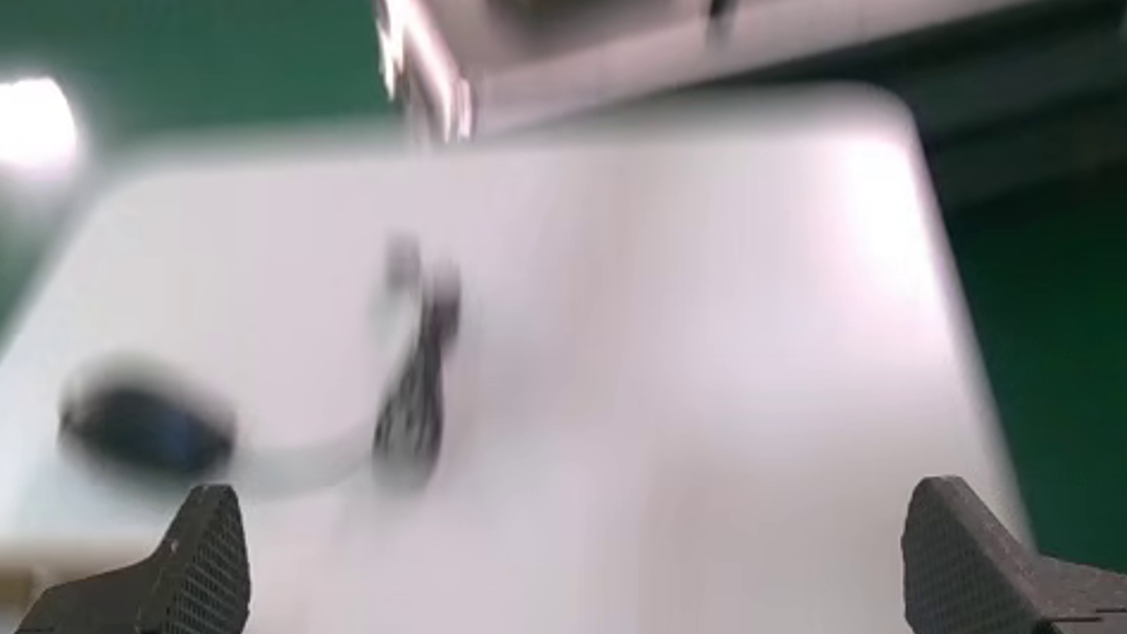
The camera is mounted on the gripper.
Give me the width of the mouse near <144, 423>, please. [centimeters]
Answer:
5
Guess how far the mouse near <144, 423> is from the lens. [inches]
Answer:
22
